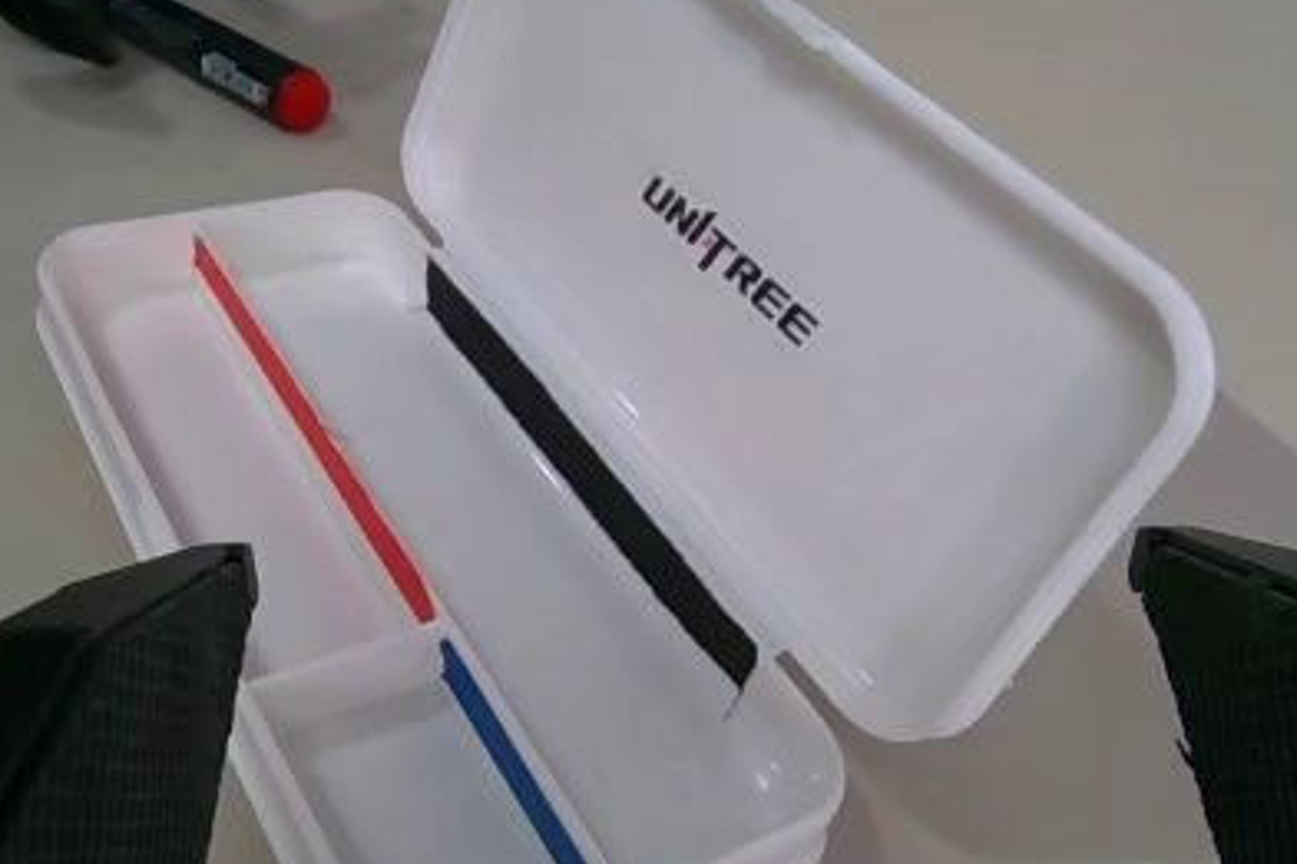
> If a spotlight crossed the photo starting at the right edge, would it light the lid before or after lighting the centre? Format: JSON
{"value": "before"}
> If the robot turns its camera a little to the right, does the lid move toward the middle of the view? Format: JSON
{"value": "yes"}
